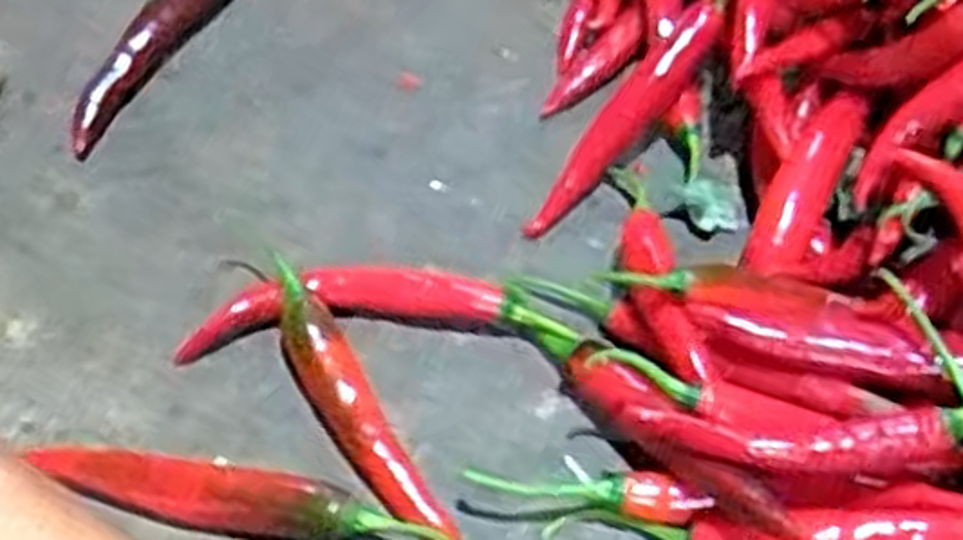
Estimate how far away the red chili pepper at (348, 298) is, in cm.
45.2
